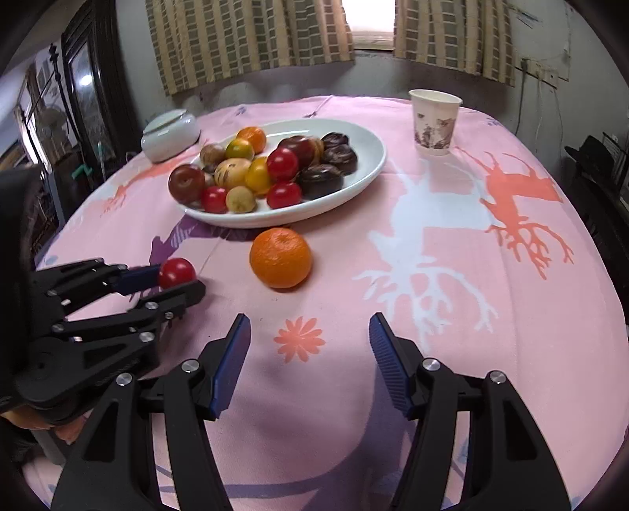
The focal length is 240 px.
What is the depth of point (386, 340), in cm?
9.6
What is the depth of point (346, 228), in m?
0.208
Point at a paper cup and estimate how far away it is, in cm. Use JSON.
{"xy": [435, 111], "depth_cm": 22.7}
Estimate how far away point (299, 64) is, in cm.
68.2
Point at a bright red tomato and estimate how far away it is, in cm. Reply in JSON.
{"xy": [177, 270], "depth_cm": 14.9}
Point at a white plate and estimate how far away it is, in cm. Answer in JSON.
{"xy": [370, 149], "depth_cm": 26.5}
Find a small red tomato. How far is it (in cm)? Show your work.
Position in the image: (282, 194)
Opposite edges: (266, 197), (301, 191)
Size in pixels = √((301 − 266)² + (197 − 191)²) = 36 px
Real size ≈ 3.1 cm
Depth = focal length × real size ÷ size in pixels = 240 × 3.1 ÷ 36 = 20.7 cm
